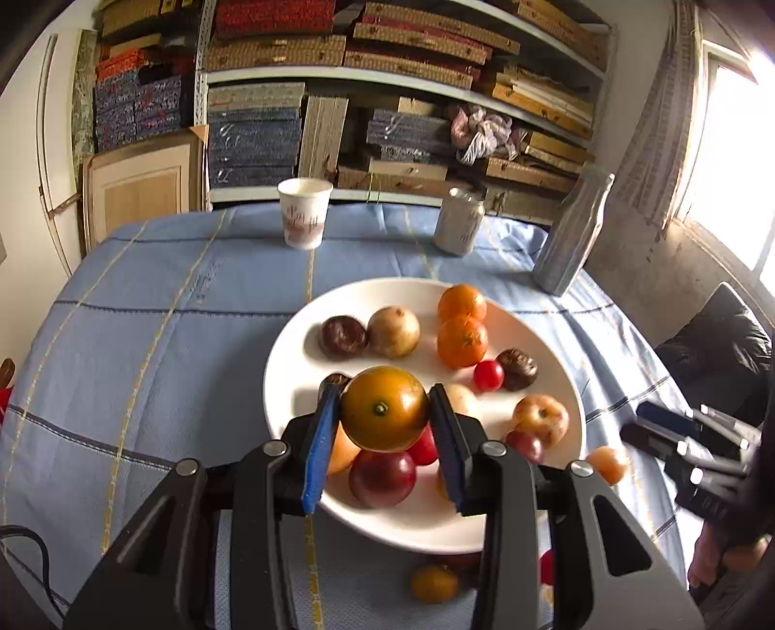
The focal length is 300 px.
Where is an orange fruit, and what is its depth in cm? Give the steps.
Location: (461, 339)
Opposite edges: (462, 314), (462, 367)
Size in pixels = 367 − 314 = 53 px
True size ≈ 4.5 cm
Depth = focal length × true size ÷ size in pixels = 300 × 4.5 ÷ 53 = 25.5 cm
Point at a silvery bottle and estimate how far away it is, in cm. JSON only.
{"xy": [563, 254], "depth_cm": 37.9}
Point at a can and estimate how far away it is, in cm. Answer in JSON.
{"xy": [461, 215], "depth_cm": 39.9}
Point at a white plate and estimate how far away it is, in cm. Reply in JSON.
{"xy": [426, 524], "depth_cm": 14.7}
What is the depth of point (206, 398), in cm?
20.6
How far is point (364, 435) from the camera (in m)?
0.105
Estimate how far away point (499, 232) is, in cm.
53.6
